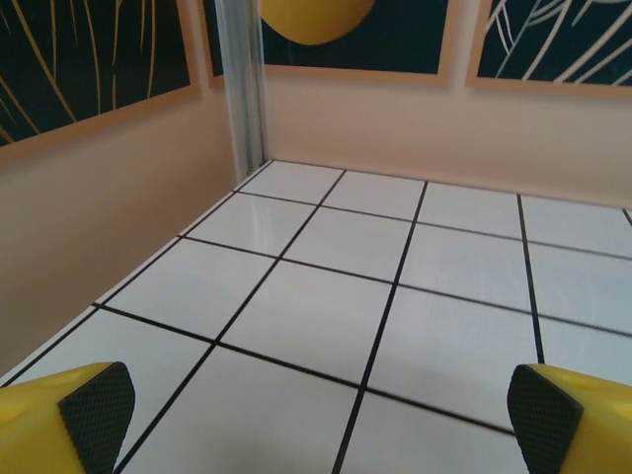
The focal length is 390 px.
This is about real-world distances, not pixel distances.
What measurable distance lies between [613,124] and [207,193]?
44.3 cm

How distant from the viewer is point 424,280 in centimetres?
31.0

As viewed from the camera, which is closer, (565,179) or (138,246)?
(138,246)

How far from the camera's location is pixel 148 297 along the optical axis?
29.7 centimetres

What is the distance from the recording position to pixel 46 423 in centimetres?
6.7

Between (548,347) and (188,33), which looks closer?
(548,347)

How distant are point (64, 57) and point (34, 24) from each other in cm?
2.7

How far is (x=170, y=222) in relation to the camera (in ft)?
1.350

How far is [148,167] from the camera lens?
371 millimetres

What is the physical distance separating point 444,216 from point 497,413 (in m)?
0.219

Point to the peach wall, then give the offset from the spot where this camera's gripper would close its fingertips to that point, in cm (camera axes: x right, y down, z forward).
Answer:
(395, 128), offset (9.7, -16.8, 38.0)

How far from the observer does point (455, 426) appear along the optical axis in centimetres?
20.7

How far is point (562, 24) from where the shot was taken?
37.1cm

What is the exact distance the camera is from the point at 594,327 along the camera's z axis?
0.266 m

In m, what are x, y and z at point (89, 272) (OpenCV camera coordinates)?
(-0.187, 0.027, 0.322)

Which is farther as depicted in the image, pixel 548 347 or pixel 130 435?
pixel 548 347

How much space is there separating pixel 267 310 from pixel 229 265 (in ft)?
0.221

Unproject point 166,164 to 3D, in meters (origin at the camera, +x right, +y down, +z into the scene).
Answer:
(-0.149, -0.076, 0.393)
